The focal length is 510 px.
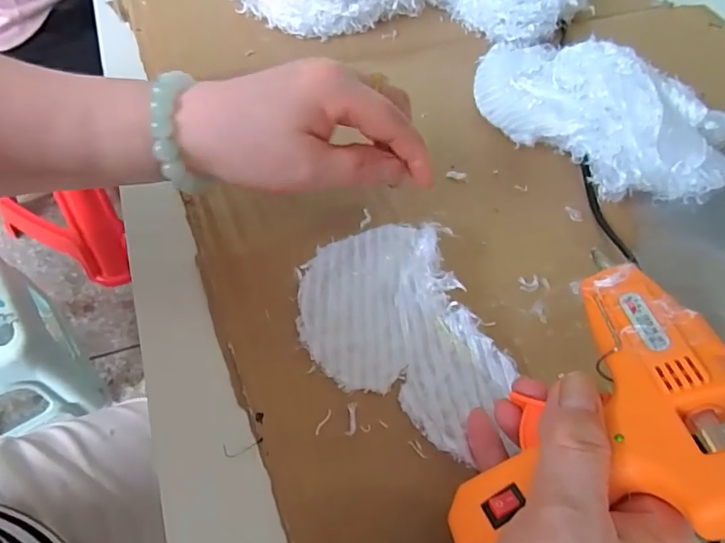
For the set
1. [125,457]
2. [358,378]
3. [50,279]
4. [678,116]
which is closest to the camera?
[358,378]

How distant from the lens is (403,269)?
284 mm

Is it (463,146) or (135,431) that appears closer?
(463,146)

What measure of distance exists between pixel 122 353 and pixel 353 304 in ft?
3.16

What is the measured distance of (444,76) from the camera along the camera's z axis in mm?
408

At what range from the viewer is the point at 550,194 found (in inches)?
13.60

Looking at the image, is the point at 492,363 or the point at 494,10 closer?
the point at 492,363

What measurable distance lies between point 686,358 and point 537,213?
0.17m

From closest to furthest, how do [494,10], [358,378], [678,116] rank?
[358,378]
[678,116]
[494,10]

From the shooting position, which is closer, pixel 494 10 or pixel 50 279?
pixel 494 10

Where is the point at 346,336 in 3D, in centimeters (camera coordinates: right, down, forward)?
(-0.8, 3.4, 26.2)

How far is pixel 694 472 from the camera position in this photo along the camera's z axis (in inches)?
6.32

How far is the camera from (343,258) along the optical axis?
0.29 metres

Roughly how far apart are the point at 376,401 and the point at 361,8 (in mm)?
330

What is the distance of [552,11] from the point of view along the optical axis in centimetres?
43.0

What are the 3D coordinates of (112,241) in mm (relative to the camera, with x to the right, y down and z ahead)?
(-556, -68, 1122)

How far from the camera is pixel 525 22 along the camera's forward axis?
17.22 inches

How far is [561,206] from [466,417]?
6.57 inches

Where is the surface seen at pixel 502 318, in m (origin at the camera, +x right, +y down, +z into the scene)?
(0.078, 0.026, 0.284)

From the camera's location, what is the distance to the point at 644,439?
0.569ft

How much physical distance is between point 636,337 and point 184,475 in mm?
414

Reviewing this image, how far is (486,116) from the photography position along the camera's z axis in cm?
37.7

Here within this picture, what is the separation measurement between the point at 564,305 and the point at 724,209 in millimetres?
150
